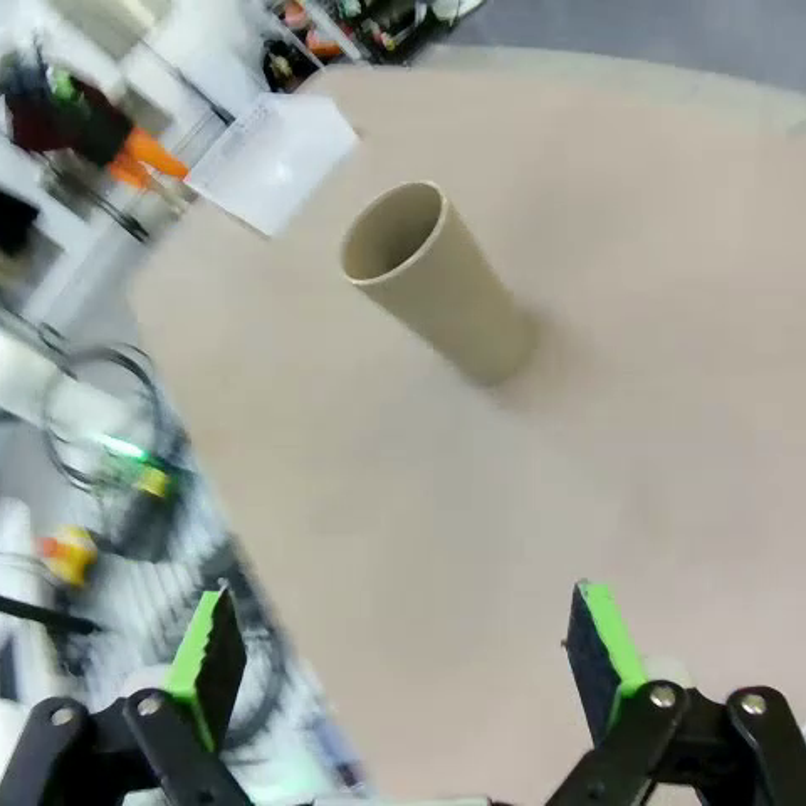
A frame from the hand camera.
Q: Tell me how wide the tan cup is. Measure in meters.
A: 0.071 meters
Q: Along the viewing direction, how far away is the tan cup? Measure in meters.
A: 0.371 meters
